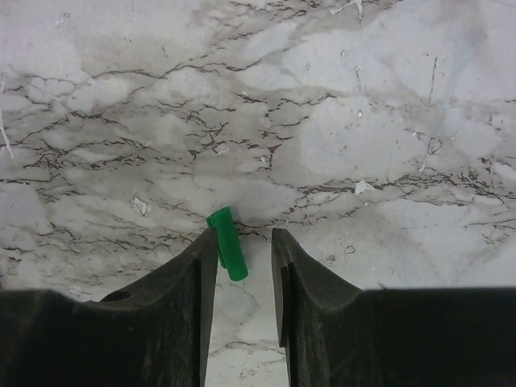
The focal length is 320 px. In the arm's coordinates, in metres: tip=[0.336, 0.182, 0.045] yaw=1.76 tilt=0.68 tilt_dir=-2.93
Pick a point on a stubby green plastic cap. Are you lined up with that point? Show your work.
Stubby green plastic cap: at (221, 221)
Spot straight below the gripper: (247, 217)
Error right in the picture ≈ -0.013 m
Error up in the picture ≈ 0.000 m
Picture right, in the arm's axes = (cos(yaw), sin(yaw)) = (cos(1.76), sin(1.76)) = (-0.188, 0.982)
Picture up, in the arm's axes = (-sin(yaw), cos(yaw)) = (-0.982, -0.188)
Move = error right × picture right + error up × picture up = -0.013 × (-0.188, 0.982) + 0.000 × (-0.982, -0.188) = (0.002, -0.013) m
Target = tip + move = (0.336, 0.182) + (0.002, -0.013) = (0.338, 0.169) m
Distance to move = √(0.002² + (-0.013)²) = 0.013 m
Lined up (within 0.02 m)? 0.013 < 0.02, so yes
